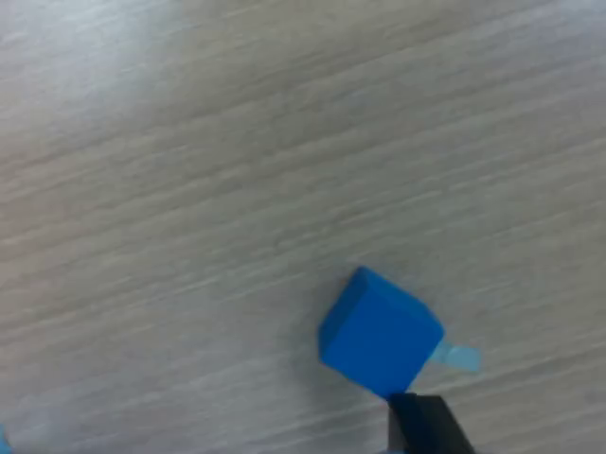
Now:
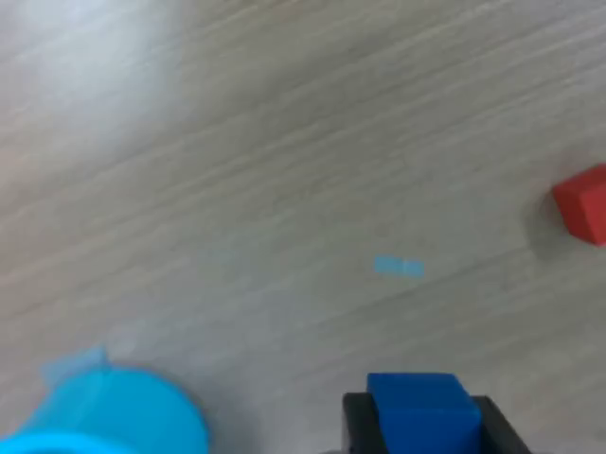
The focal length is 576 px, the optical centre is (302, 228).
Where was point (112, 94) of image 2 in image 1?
[56, 56]
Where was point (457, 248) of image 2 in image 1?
[533, 333]
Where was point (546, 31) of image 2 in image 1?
out of view
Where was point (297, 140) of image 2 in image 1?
[320, 153]
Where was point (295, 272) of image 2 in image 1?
[296, 343]
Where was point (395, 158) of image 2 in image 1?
[458, 194]
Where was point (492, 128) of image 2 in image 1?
[605, 166]
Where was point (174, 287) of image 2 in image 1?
[118, 346]
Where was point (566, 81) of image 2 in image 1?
out of view
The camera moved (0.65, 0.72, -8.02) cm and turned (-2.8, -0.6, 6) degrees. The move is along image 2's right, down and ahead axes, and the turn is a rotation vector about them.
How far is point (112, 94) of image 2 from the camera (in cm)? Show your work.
Match in image 1: (56, 56)
Lens distortion: small
Corrected for the turn = (56, 56) rotated by (2.8, 0.6, -6) degrees = (41, 53)
Parallax in x = 41 - 112 = -71 px
Pixels from centre = 41 - 302 = -261 px
Depth = (focal length · move right - pixels from centre · move ahead) / parallax = (576 · 0.65 - (-261) · (-8.02)) / (-71) = (374.4 - 2093.22) / (-71) = -1718.82 / (-71) = 24.2 cm
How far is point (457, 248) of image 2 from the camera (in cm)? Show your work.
Match in image 1: (533, 333)
Lens distortion: small
Corrected for the turn = (533, 333) rotated by (2.8, 0.6, -6) degrees = (547, 280)
Parallax in x = 547 - 457 = 90 px
Pixels from centre = 547 - 302 = 245 px
Depth = (focal length · move right - pixels from centre · move ahead) / parallax = (576 · 0.65 - 245 · (-8.02)) / 90 = (374.4 - (-1964.9)) / 90 = 2339.3 / 90 = 26.0 cm
